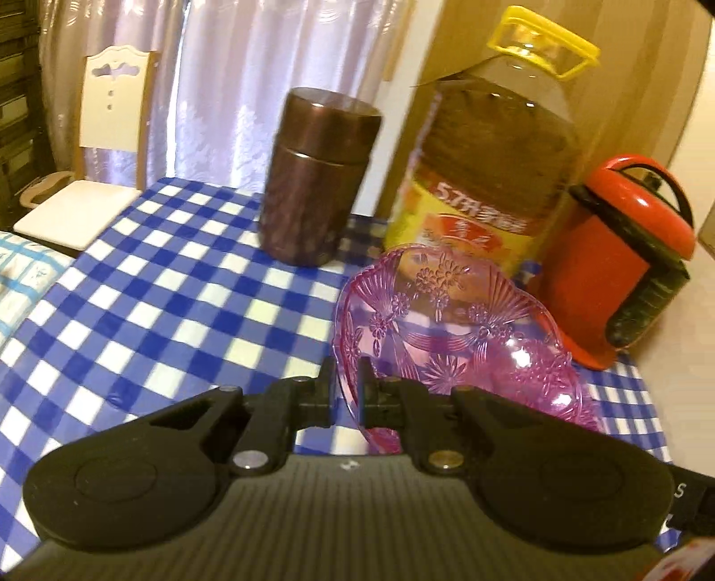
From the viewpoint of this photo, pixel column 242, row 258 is 38.1 cm away.
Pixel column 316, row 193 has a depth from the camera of 35.0 cm.
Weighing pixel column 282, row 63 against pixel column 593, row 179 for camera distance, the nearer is pixel column 593, row 179.
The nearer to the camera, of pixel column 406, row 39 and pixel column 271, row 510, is pixel column 271, row 510.
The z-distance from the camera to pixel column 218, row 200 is 45.7 cm.
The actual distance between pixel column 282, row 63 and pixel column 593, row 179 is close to 117.3 cm.
